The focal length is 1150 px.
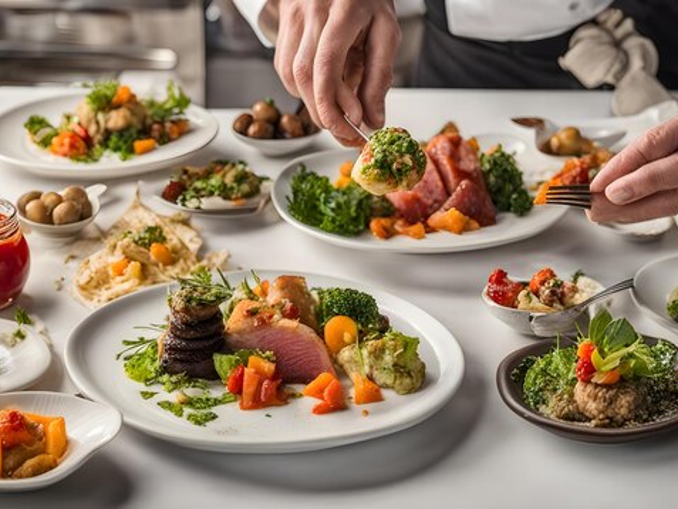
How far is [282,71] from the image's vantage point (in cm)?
249

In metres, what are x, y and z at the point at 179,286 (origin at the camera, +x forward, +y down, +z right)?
(2.21, 0.06, -0.31)

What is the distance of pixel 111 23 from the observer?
5.50 m

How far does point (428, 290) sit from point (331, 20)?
23.4 inches

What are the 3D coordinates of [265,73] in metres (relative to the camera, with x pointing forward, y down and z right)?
(5.76, -0.91, -0.37)

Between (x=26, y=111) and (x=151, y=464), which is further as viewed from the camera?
(x=26, y=111)

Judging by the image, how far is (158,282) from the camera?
2.35 meters

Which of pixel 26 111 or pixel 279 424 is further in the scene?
pixel 26 111

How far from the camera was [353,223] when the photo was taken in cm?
251

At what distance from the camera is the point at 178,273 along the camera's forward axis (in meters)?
2.39

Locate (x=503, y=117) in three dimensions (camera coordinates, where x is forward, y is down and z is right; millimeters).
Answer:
(3286, -393, 472)

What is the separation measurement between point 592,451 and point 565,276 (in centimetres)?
56

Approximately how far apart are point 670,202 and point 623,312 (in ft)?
0.91

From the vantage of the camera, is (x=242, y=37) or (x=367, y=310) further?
(x=242, y=37)

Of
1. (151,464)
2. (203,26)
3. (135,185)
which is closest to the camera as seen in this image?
(151,464)

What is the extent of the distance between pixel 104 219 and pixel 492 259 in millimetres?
893

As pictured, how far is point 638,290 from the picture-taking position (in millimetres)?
2276

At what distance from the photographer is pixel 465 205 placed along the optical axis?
2.56 m

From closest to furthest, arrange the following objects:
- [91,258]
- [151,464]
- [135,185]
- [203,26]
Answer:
1. [151,464]
2. [91,258]
3. [135,185]
4. [203,26]

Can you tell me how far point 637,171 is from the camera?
6.68 feet

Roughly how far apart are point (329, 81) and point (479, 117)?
104 centimetres

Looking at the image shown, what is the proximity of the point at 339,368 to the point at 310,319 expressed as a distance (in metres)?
0.13

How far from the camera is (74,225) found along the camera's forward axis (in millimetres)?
2491
